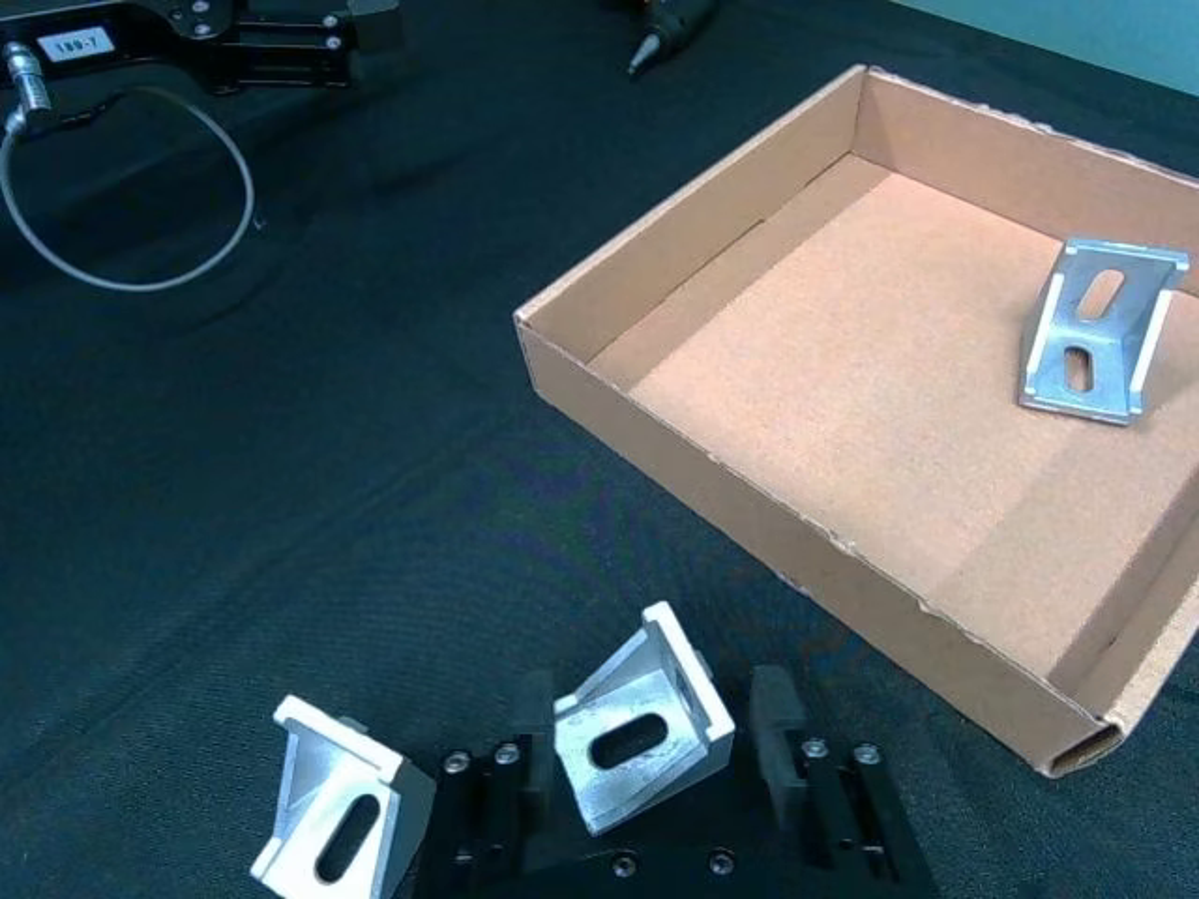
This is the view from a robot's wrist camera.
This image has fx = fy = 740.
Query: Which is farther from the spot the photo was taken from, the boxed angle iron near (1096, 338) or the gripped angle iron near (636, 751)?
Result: Between the boxed angle iron near (1096, 338) and the gripped angle iron near (636, 751), the object deeper in the scene is the boxed angle iron.
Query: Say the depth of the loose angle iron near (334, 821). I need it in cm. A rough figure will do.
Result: From the viewpoint of this photo, the loose angle iron near (334, 821) is 19 centimetres away.
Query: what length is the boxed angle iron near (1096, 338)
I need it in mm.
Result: The length of the boxed angle iron near (1096, 338) is about 56 millimetres.
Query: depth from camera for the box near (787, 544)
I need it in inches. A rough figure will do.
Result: The estimated depth of the box near (787, 544) from the camera is 8 inches.
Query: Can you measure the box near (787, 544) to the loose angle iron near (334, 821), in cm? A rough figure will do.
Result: distance from the box near (787, 544) to the loose angle iron near (334, 821) is roughly 14 centimetres
